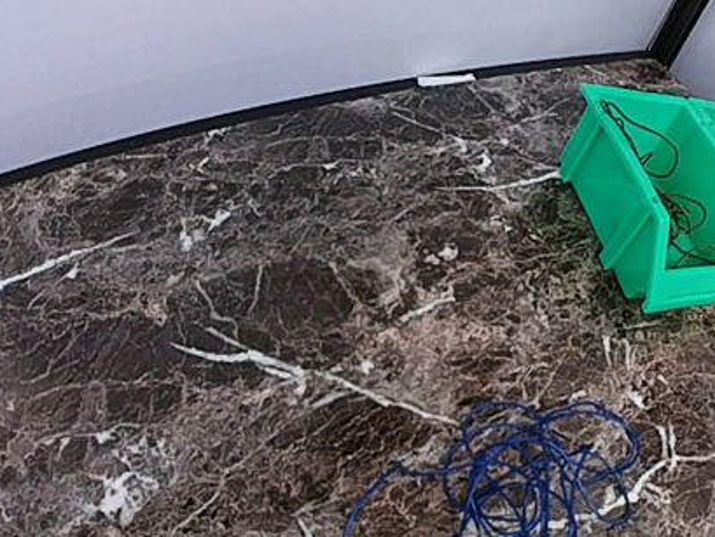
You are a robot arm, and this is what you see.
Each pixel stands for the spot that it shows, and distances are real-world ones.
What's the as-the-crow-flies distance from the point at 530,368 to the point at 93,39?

~36.9 cm

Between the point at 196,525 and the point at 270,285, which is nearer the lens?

the point at 196,525

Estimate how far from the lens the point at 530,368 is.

~36.6 cm

